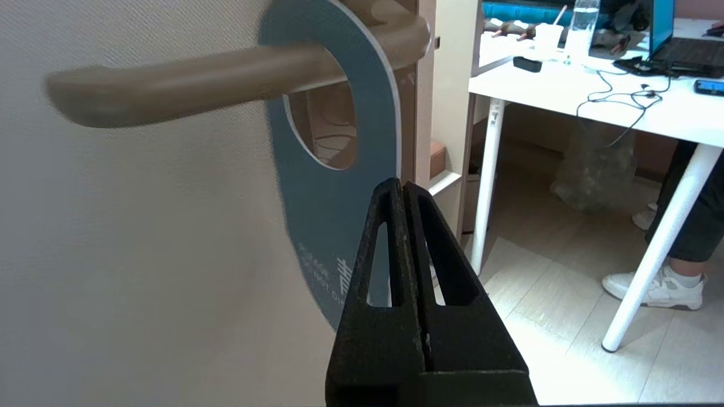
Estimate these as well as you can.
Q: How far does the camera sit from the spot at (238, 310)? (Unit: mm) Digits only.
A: 261
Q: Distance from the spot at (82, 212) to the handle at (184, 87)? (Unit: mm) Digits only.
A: 111
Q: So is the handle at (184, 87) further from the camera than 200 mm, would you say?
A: Nope.
